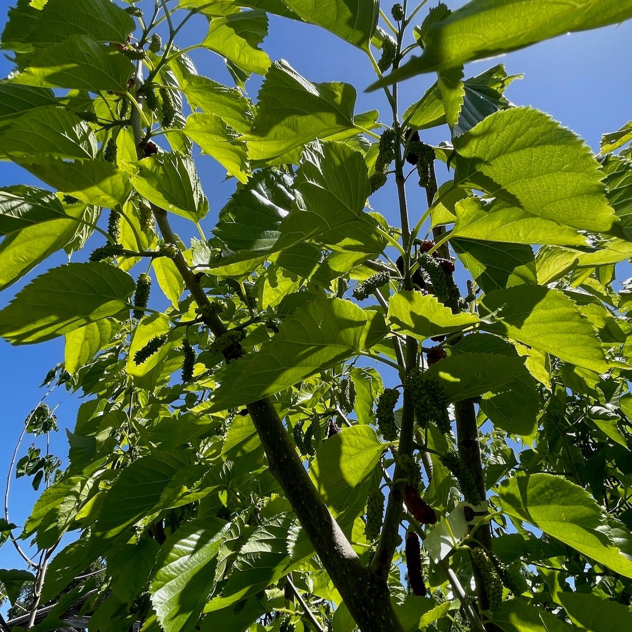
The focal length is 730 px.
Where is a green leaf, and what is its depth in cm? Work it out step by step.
Pixel: (295, 350)
Edges: (212, 409), (364, 312)
Span in pixels = √((364 - 212)² + (409 - 312)²) = 180 px
Real span ≈ 9.5 cm
Depth = focal length × real span / span in pixels = 730 × 9.5 / 180 = 38.5 cm
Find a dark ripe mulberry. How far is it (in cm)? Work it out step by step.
Pixel: (414, 565)
Edges: (410, 532), (420, 596)
Span in pixels = √((420 - 410)² + (596 - 532)²) = 65 px
Real span ≈ 4.2 cm
Depth = focal length × real span / span in pixels = 730 × 4.2 / 65 = 47.2 cm
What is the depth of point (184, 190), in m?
0.51
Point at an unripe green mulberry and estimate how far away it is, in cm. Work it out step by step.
Pixel: (428, 400)
Edges: (414, 371), (445, 433)
Span in pixels = √((445 - 414)² + (433 - 371)²) = 69 px
Real span ≈ 3.7 cm
Depth = focal length × real span / span in pixels = 730 × 3.7 / 69 = 39.1 cm
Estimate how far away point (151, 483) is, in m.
0.54
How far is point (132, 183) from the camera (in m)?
0.48
